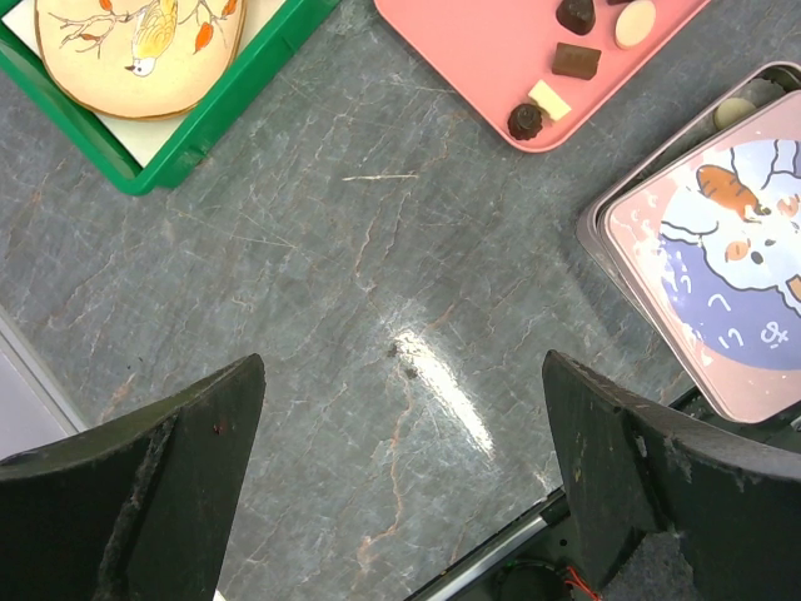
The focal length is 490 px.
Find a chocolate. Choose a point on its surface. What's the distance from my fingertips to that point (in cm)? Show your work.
Where the fingertips would meet: pixel (402, 363), depth ≈ 14.9 cm
Chocolate: pixel (573, 61), depth ≈ 39.7 cm
Ahead = object depth - fingertip depth = 39.7 - 14.9 = 24.8 cm
Right of the fingertips ≈ 13.7 cm
Down from the fingertips ≈ -21.5 cm
Distance = sqrt(ahead^2 + right^2 + down^2) = sqrt(24.8^2 + 13.7^2 + (-21.5)^2) = 35.6 cm
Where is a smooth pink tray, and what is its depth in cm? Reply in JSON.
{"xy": [491, 46], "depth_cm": 41.8}
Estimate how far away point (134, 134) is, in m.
0.442
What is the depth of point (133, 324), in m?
0.473
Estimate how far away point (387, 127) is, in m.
0.436
